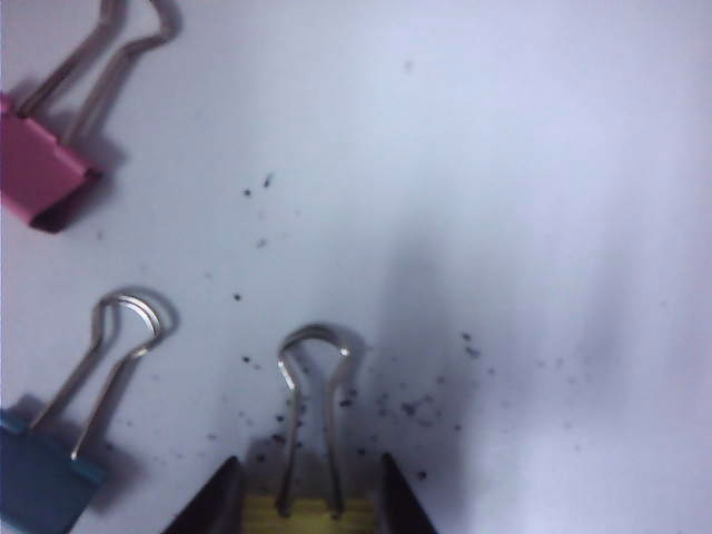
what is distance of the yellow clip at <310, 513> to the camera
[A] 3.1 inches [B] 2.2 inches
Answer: A
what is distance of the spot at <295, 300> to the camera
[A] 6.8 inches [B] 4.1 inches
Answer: B
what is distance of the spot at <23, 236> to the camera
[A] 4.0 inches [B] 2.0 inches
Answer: A
